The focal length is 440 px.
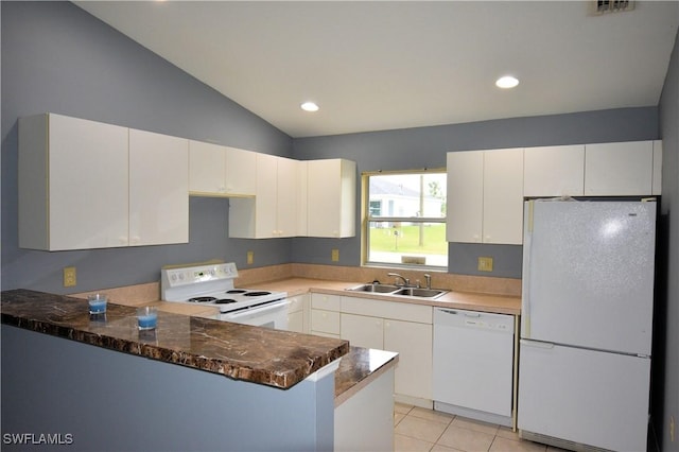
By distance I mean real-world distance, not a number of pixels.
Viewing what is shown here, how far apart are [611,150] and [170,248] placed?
3398 millimetres

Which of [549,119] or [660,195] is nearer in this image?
[660,195]

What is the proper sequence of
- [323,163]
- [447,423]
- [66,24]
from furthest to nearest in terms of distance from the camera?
[323,163]
[447,423]
[66,24]

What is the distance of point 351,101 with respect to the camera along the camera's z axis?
3781mm

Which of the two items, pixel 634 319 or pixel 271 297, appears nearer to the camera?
pixel 634 319

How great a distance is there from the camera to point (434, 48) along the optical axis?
2.82m

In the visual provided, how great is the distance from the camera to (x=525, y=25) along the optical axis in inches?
96.9

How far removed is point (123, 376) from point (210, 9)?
2.14 m

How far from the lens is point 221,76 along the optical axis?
3561mm

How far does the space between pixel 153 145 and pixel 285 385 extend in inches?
89.2

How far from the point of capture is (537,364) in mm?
3029

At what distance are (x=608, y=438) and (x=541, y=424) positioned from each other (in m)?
0.39

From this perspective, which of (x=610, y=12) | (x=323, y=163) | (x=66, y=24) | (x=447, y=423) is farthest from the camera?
(x=323, y=163)

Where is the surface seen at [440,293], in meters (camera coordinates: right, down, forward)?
(0.90, 0.60, 3.85)

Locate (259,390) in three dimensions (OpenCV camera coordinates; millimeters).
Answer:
(-251, 517, 1363)

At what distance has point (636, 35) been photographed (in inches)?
95.9

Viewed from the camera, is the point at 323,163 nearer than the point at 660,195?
No

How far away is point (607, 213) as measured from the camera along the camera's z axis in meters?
2.81

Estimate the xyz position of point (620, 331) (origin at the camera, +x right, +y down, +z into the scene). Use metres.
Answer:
(1.78, 0.67, 2.76)

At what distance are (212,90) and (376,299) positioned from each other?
7.54ft

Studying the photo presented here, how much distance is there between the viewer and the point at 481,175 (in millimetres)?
3545

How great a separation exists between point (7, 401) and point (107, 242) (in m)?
0.95

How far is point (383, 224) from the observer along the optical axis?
4516 millimetres
